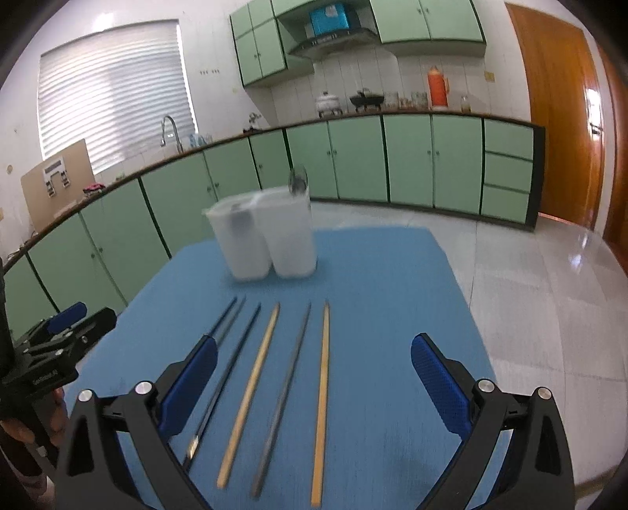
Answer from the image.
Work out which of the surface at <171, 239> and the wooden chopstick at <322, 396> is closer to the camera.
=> wooden chopstick at <322, 396>
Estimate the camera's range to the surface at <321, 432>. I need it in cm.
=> 16.8
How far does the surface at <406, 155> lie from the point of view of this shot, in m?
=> 1.525
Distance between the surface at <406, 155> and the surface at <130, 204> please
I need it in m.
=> 1.864
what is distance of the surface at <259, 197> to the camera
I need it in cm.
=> 34.4
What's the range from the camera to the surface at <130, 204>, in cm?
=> 109.8
